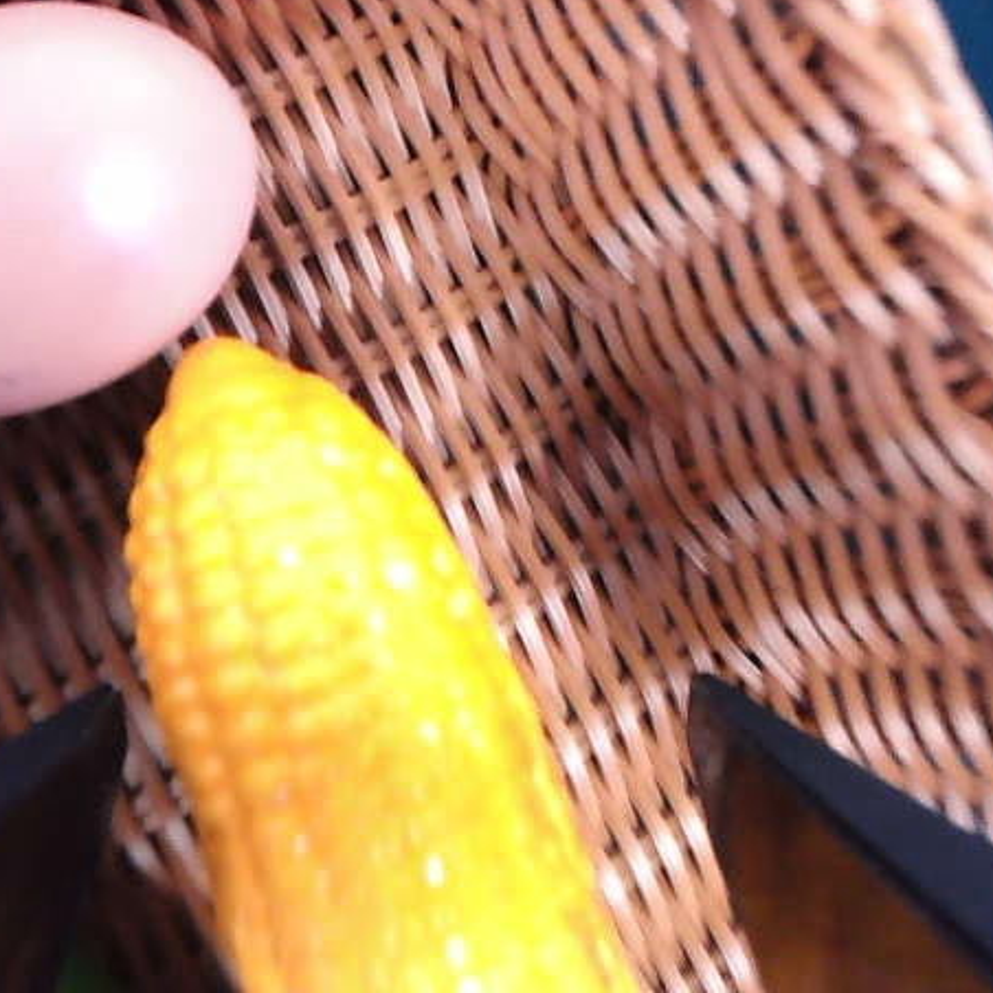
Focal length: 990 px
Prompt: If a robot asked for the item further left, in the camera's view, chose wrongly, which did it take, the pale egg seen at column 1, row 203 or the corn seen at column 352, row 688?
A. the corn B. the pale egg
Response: A. the corn

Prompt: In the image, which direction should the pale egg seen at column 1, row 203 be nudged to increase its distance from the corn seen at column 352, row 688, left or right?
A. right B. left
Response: B. left

